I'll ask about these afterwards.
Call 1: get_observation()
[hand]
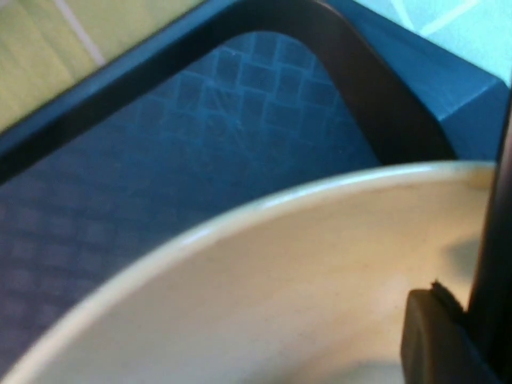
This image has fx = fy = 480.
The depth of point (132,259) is 17.2 cm.
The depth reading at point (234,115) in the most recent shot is 17.0 cm.
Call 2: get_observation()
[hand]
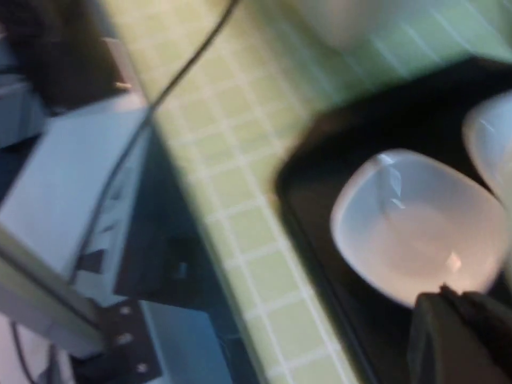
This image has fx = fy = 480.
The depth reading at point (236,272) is 41.1 cm.
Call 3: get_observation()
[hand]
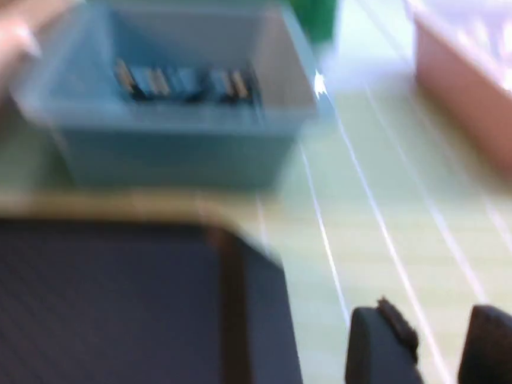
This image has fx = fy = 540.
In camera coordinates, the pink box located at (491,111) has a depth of 44.1 cm.
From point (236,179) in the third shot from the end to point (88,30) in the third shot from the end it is 6.9 cm.
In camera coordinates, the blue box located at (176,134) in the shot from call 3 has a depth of 35.8 cm.
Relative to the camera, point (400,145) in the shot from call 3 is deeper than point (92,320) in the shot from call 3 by 18.9 cm.
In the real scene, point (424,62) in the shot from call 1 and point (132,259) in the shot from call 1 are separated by 11.8 cm, point to point.
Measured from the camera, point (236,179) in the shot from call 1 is 17.2 cm away.
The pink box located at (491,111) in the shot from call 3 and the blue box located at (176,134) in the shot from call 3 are 25.4 cm apart.
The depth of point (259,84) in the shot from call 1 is 16.9 cm.
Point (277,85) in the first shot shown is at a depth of 17.0 cm.
